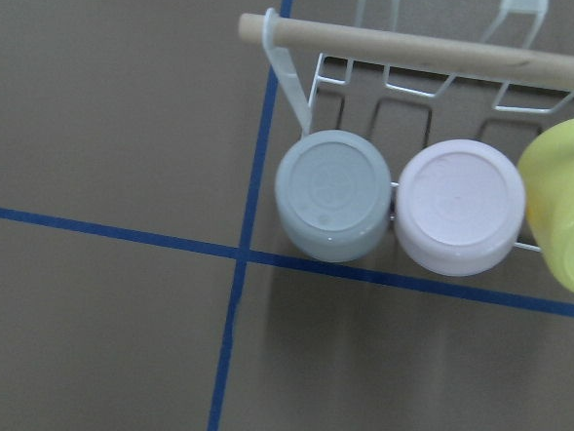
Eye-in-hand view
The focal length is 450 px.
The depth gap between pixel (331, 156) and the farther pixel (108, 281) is 18.6 cm.
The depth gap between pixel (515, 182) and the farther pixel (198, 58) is 20.9 cm.
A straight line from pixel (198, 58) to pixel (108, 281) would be 21.7 cm long.
